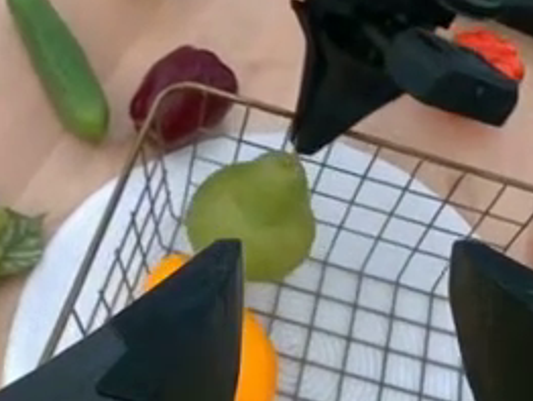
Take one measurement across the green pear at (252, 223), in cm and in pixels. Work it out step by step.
Real size ≈ 7.9 cm
Endpoints: (233, 166), (272, 282)
Apparent size = sqrt((272 - 233)^2 + (282 - 166)^2) = 122 px
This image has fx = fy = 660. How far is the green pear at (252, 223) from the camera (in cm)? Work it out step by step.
Depth = focal length * real size / apparent size = 660 * 7.9 / 122 = 42.7 cm
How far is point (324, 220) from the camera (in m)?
0.51
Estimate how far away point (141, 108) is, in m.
0.49
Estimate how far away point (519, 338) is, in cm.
7.9
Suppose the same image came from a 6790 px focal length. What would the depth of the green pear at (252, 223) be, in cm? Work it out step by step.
Depth = focal length * real size / apparent size = 6790 * 7.9 / 122 = 439.7 cm
